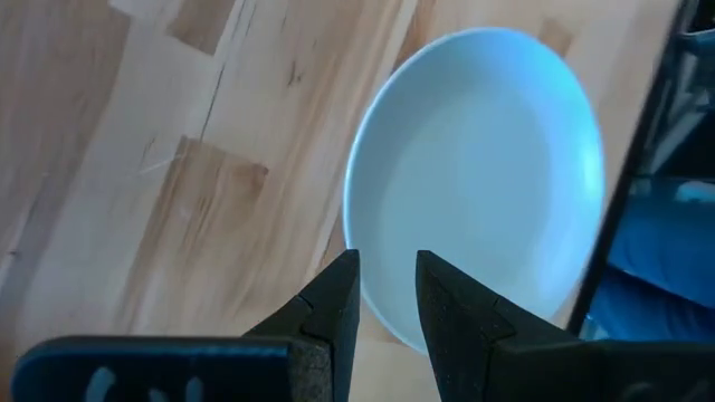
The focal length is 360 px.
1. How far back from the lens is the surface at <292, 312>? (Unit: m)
0.07
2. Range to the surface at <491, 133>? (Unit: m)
0.24
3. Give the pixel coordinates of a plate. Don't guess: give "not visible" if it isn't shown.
<480, 168>
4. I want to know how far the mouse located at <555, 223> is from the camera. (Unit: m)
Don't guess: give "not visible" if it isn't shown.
not visible
